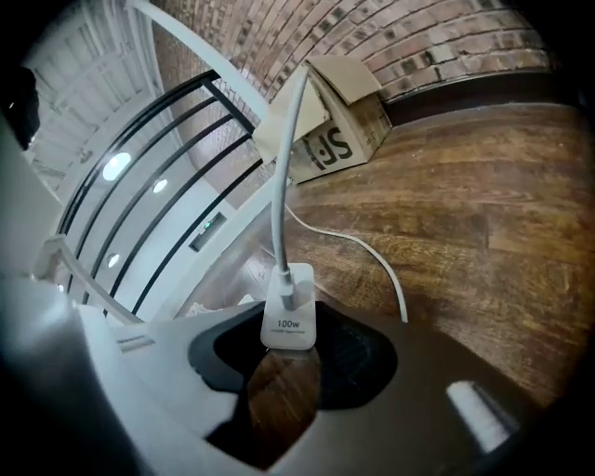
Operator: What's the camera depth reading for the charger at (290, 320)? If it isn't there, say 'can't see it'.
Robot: 74 millimeters
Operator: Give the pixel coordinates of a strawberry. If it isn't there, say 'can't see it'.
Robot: can't see it
